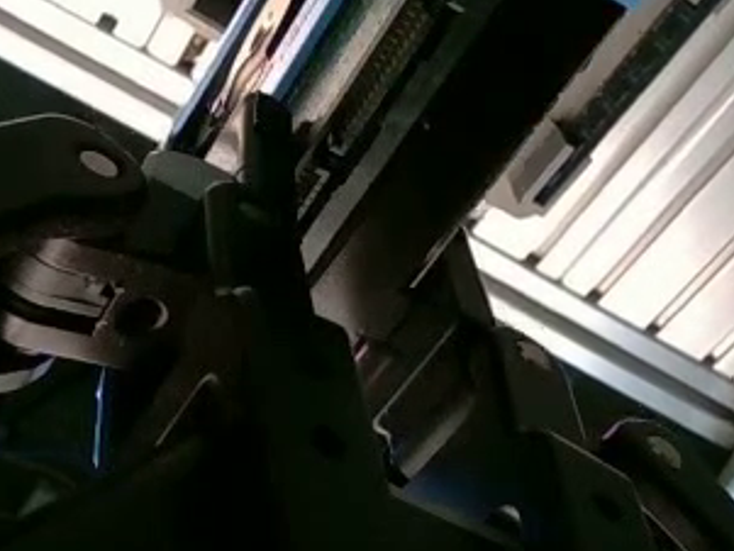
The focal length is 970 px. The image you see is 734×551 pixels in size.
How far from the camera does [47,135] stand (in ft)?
0.354

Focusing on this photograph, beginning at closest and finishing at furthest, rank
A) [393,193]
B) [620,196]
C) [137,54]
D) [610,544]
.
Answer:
[610,544] → [393,193] → [137,54] → [620,196]

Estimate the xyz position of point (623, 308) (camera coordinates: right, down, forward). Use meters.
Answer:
(0.132, 0.017, 0.523)

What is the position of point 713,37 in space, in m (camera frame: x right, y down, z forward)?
(0.153, -0.107, 0.450)

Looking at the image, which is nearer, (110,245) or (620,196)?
(110,245)

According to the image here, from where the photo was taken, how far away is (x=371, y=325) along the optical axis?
13.3cm

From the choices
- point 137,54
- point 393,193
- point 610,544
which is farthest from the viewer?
point 137,54

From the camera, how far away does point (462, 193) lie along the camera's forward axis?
0.129 metres

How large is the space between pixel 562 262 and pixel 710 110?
10.0 cm

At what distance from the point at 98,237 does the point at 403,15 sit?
0.053m

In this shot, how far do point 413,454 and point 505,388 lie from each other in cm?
1.6

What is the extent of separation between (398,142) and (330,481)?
56 mm

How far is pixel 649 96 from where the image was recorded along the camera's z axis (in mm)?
463

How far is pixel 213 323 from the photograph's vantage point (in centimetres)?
10.0

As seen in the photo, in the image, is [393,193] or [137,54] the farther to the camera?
[137,54]

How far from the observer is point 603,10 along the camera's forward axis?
120 mm

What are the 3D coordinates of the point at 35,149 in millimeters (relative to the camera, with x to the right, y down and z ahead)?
(-37, -14, 104)

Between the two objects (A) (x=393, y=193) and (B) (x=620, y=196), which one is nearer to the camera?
(A) (x=393, y=193)

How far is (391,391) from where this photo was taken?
13.3 cm

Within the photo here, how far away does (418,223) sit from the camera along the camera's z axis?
0.425 ft

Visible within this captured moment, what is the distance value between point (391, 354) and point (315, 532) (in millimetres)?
57

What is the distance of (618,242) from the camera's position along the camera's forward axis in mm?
502

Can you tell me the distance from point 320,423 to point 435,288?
1.92 inches
